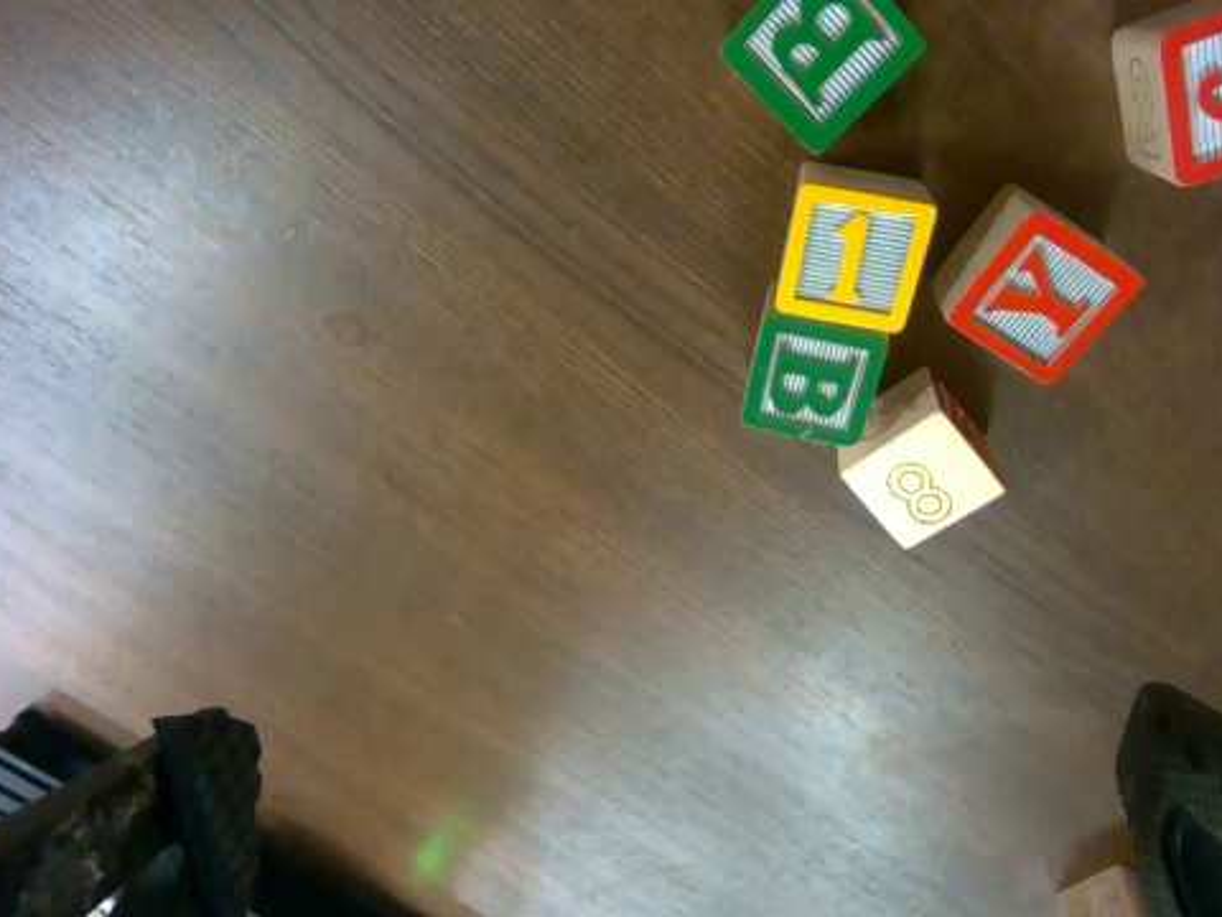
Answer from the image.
the yellow cube at [861, 215] → the green cube at [818, 360] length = 3 cm
the green cube at [818, 360] depth (from camera) = 20 cm
the green cube at [818, 360] aperture needed = 3 cm
range to the yellow cube at [861, 215] = 18 cm
